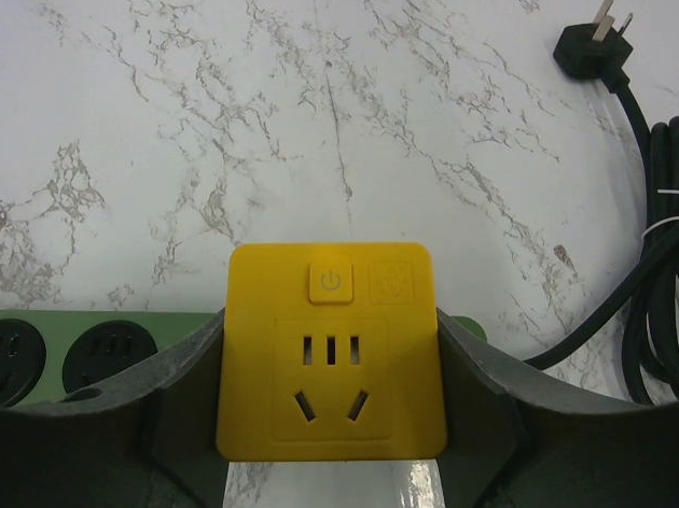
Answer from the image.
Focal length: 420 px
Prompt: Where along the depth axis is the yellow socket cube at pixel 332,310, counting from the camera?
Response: 116 mm

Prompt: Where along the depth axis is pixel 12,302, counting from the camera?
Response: 203 mm

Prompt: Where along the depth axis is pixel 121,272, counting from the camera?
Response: 212 mm

